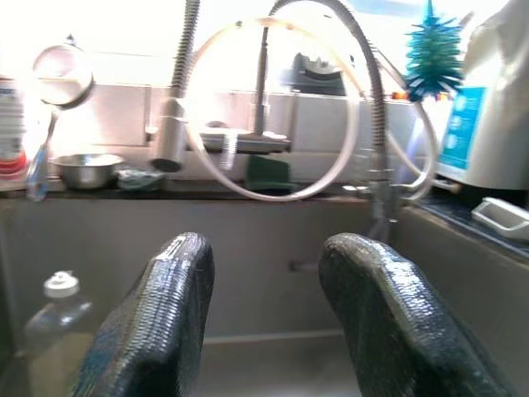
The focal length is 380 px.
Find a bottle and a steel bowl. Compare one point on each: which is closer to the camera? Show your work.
Bottle: at (60, 331), depth ≈ 37.7 cm
Steel bowl: at (80, 172), depth ≈ 44.6 cm
Depths: 37.7 < 44.6
Answer: bottle
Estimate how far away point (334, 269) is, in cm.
9.5
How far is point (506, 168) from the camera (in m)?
0.459
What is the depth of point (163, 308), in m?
0.063
